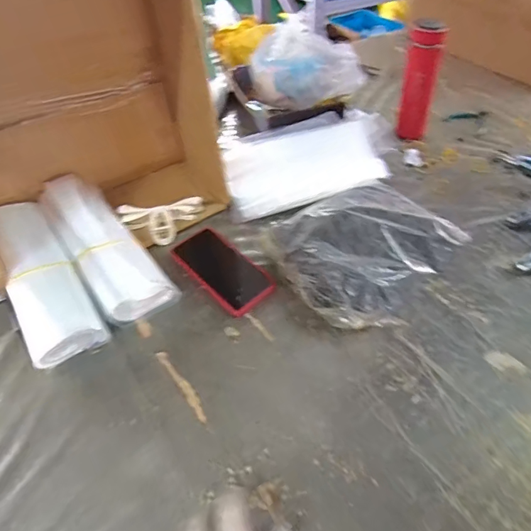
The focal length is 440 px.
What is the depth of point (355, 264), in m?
0.630
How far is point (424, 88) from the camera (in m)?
0.867
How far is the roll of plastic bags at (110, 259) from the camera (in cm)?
63.9
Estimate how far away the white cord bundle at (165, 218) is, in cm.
71.7
